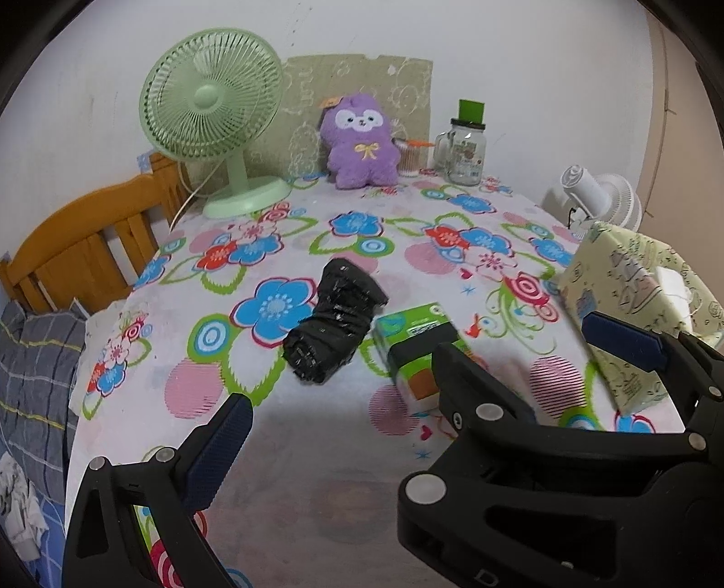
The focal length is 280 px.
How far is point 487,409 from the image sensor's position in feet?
0.207

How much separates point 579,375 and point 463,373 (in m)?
0.186

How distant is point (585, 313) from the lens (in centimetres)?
20.6

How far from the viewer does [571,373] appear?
0.185 metres

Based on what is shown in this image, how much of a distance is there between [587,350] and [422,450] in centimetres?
19.2

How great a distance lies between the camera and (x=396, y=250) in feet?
1.079

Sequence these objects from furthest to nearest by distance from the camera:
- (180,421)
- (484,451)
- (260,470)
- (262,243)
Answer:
(262,243) > (180,421) > (260,470) > (484,451)

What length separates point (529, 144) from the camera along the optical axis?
2.073ft

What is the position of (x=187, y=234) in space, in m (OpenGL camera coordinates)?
(-0.295, 0.108, -0.404)

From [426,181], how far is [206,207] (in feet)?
1.450

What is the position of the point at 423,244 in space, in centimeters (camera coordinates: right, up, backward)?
(7.5, 6.2, -33.8)

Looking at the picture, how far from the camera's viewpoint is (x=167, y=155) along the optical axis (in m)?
0.318

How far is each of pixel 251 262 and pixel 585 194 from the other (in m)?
0.842

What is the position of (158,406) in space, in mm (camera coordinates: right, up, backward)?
(-165, -86, -169)

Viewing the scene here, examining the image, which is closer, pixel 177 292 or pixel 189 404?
pixel 189 404

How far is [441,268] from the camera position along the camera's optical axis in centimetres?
30.0

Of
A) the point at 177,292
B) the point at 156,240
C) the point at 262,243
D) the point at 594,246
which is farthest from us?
the point at 156,240

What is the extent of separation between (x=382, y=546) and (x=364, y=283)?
0.605ft

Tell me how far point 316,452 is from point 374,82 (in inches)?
26.19

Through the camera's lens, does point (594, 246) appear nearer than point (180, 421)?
No

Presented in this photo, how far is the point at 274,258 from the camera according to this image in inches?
12.70

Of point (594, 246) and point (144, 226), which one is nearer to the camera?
point (594, 246)

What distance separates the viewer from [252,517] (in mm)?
116
